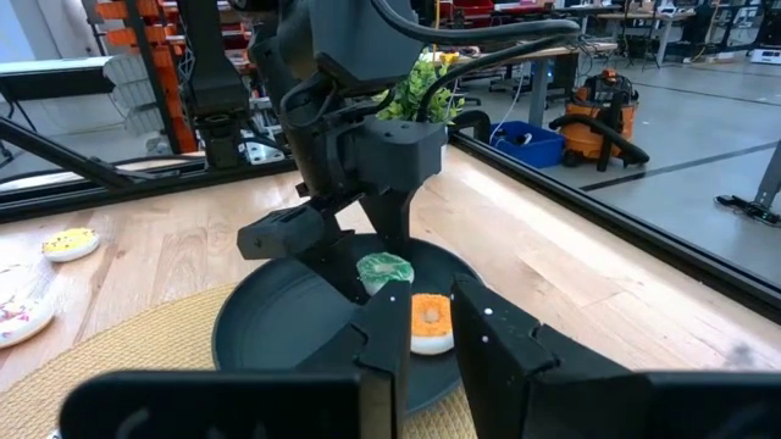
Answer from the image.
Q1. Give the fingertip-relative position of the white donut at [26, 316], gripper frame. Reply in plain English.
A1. 29.6 cm to the left, 12.1 cm down and 16.3 cm forward in the gripper frame.

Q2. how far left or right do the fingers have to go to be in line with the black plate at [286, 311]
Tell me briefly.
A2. 9.3 cm to the left, approximately.

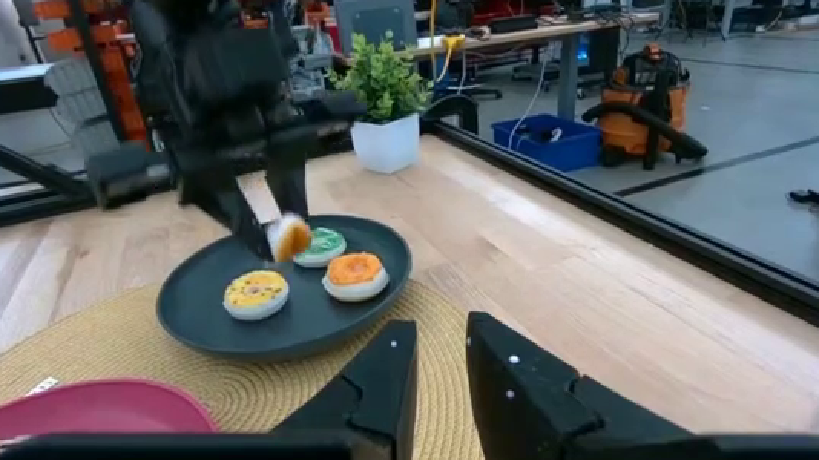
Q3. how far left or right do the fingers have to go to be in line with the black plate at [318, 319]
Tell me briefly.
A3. 6.5 cm to the left, approximately.

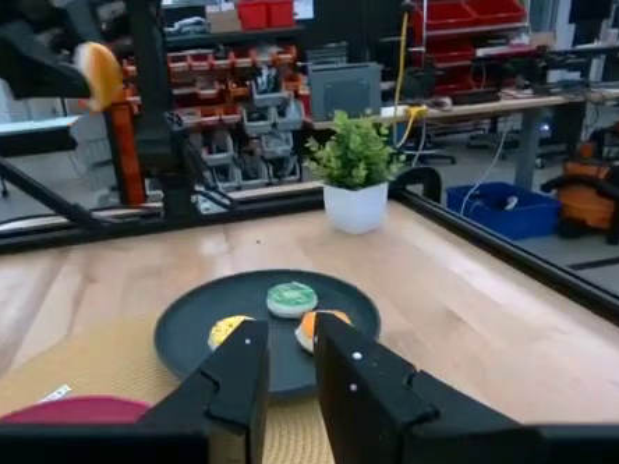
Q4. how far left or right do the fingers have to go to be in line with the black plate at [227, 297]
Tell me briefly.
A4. 3.1 cm to the left, approximately.

